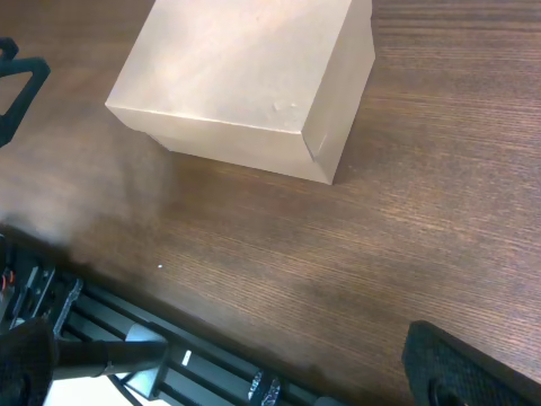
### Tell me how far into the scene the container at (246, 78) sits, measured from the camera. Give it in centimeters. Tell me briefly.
Depth: 26.8 cm.

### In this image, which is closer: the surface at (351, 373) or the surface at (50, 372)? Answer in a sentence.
It's the surface at (50, 372).

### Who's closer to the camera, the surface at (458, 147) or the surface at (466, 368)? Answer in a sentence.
It's the surface at (466, 368).

